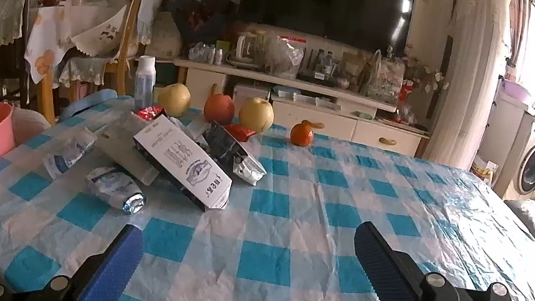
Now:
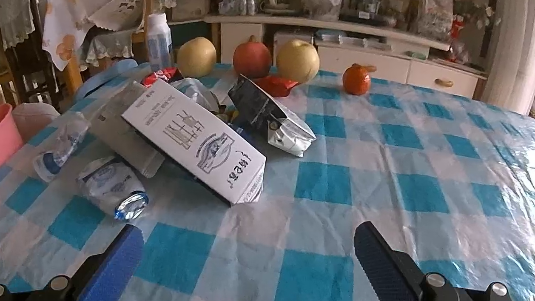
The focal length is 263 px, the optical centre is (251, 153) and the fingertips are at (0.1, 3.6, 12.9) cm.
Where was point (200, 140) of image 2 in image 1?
[189, 163]
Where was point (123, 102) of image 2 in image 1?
[124, 127]
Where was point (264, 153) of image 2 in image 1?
[231, 177]
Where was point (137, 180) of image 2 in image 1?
[137, 186]
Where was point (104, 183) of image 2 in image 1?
[111, 185]
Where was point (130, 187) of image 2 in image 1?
[133, 189]
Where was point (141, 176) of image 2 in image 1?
[140, 184]
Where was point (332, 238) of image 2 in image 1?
[275, 237]
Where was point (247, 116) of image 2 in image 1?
[217, 152]
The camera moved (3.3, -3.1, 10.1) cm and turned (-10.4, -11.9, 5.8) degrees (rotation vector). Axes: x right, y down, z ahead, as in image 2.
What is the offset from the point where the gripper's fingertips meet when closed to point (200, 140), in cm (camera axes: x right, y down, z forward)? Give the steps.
In image 1: (189, 163)
Lens distortion: small
Corrected for the turn = (189, 163) rotated by (10.4, 11.9, -5.8) degrees = (243, 119)
Shift in x = 243 - 200 = 43 px
Pixels from centre = 243 - 251 = -8 px
Depth = (focal length × move right - pixels from centre × move ahead) / shift = (263 × 3.3 - (-8) × 10.1) / 43 = (867.9 - (-80.8)) / 43 = 948.7 / 43 = 22.1 cm
Right of the camera = (x - centre x) × depth / focal length = (200 - 251) × 22.1 / 263 = -4.3 cm
Down from the camera = (y - centre y) × depth / focal length = (140 - 153) × 22.1 / 263 = -1.1 cm
From the fingertips = (right, down, depth) - fingertips = (-4.3, -1.1, 22.1) - (0.1, 3.6, 12.9) = (-4.4, -4.7, 9.2) cm
Between the fingers? no
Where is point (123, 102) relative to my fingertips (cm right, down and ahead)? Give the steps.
In image 1: (124, 127)
Lens distortion: noticeable, but triangulation still works here
Corrected for the turn = (124, 127) rotated by (10.4, 11.9, -5.8) degrees = (179, 91)
Shift in x = 179 - 123 = 56 px
Pixels from centre = 179 - 251 = -72 px
Depth = (focal length × move right - pixels from centre × move ahead) / shift = (263 × 3.3 - (-72) × 10.1) / 56 = (867.9 - (-727.2)) / 56 = 1595.1 / 56 = 28.5 cm
Right of the camera ≈ -15.2 cm
Down from the camera ≈ -6.1 cm
From the fingertips = (right, down, depth) - fingertips = (-15.2, -6.1, 28.5) - (0.1, 3.6, 12.9) = (-15.3, -9.7, 15.6) cm
Between the fingers? no
